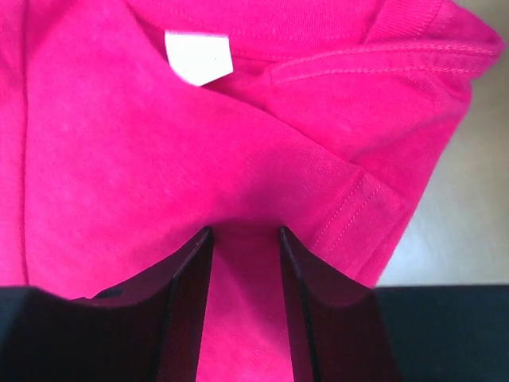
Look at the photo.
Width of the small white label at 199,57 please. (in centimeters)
It measures about 2.9 centimeters.
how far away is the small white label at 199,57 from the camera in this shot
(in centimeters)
13.4 centimeters from the camera.
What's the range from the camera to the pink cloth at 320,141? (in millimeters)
That's 133 millimeters.
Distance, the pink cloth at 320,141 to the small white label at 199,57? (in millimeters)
Around 64 millimeters, point to point.
